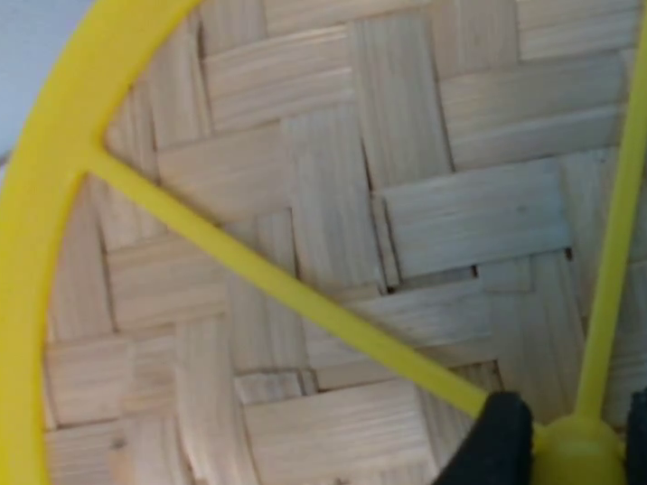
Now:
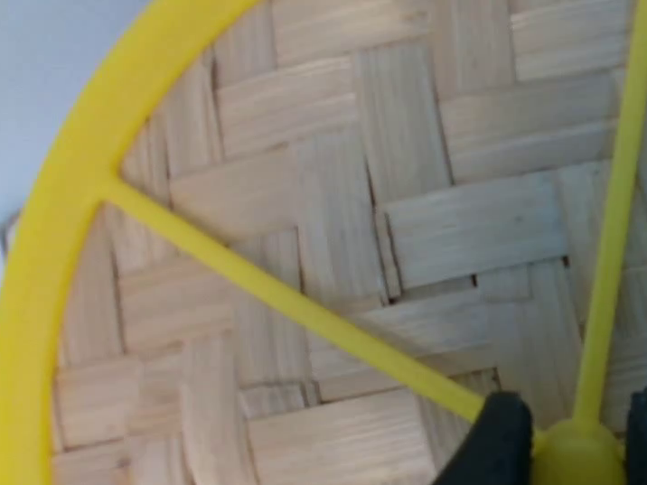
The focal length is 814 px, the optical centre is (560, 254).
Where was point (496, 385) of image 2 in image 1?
moved
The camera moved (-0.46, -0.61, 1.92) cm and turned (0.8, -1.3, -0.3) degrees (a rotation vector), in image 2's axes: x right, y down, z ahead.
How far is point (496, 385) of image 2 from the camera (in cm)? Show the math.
Same point in image 1: it moved, so can't triangulate
Depth by eye ≈ 12.4 cm
